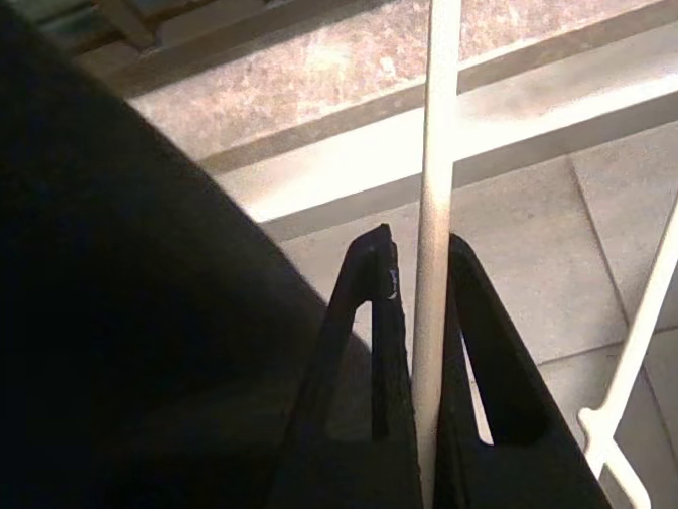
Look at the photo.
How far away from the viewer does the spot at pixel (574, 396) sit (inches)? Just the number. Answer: 28.4
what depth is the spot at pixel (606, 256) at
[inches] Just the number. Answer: 29.3
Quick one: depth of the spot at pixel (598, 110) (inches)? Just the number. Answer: 28.3
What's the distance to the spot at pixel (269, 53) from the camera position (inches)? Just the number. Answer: 24.5
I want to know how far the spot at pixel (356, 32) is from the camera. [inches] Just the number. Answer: 23.7
